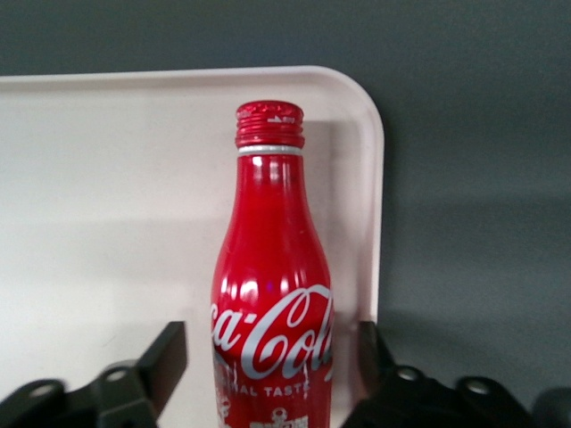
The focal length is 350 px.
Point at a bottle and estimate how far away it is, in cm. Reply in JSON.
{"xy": [272, 300], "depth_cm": 12.7}
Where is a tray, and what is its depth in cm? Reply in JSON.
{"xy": [118, 162], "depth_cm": 19.4}
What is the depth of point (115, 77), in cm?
18.8
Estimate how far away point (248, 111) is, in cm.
13.8
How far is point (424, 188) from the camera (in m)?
0.174
